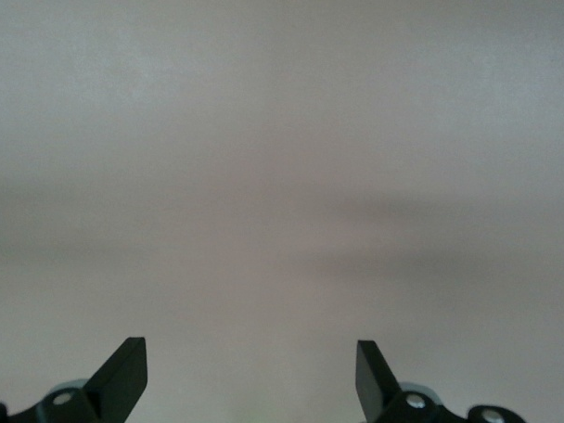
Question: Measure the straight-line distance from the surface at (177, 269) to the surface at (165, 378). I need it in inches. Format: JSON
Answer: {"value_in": 7.7}

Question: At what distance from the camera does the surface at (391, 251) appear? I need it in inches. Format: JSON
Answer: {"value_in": 21.4}

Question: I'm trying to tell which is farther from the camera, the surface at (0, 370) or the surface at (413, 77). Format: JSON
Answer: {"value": "surface at (0, 370)"}

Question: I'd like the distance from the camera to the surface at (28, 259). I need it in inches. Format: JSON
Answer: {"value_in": 21.2}

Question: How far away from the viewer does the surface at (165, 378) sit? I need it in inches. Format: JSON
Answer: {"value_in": 23.1}

